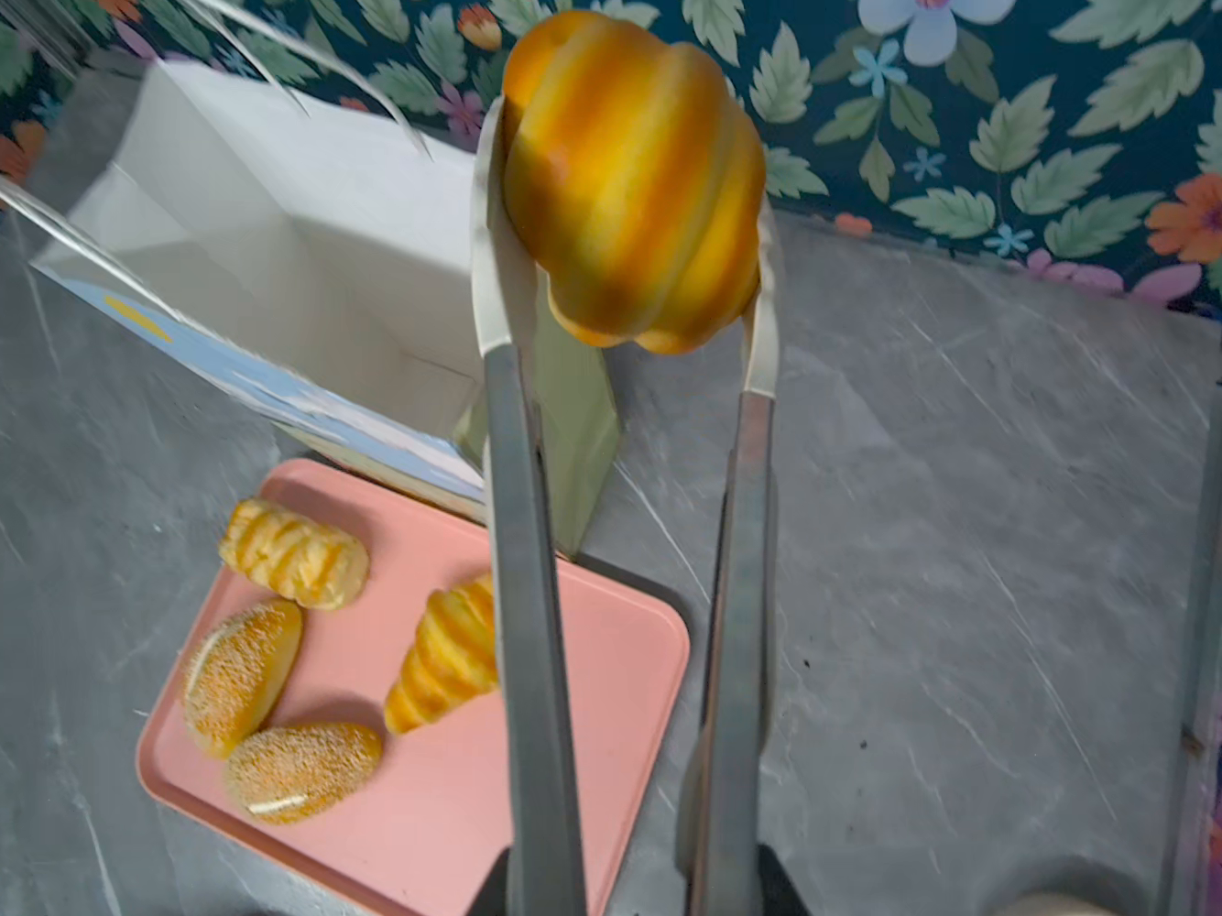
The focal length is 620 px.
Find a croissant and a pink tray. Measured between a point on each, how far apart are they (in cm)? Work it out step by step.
Croissant: pixel (300, 557), depth ≈ 46.7 cm
Pink tray: pixel (403, 847), depth ≈ 45.9 cm
Offset across the image ≈ 21.8 cm
Depth offset = 46.7 − 45.9 = 0.8 cm
Straight-line distance = √(offset across the image² + depth offset²) = √(21.8² + 0.8²) = 21.8 cm
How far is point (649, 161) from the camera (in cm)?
11.0
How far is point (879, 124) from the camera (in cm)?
46.3
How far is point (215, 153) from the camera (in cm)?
32.5
